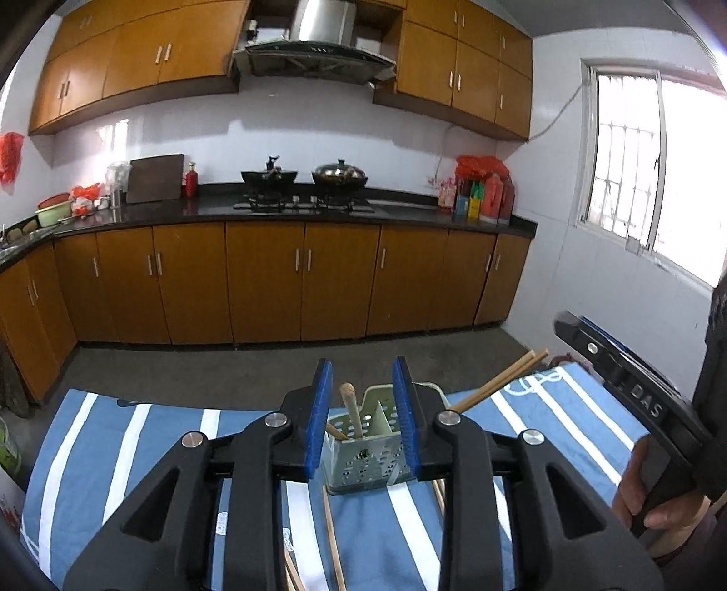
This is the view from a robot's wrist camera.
- The spot at pixel (425, 498) or the spot at pixel (465, 285): which one is farther away from the camera?
- The spot at pixel (465, 285).
- The spot at pixel (279, 476) closer than the spot at pixel (505, 141)?
- Yes.
- how about the spot at pixel (300, 372), is it farther than 300 centimeters from the camera
- No.
- What depth would a depth sensor at the camera report for the spot at pixel (551, 182)? Roughly is fine.
- About 148 centimeters.
- At what distance from the camera does the spot at pixel (411, 277) appear? Roughly is fine.
- About 155 centimeters.
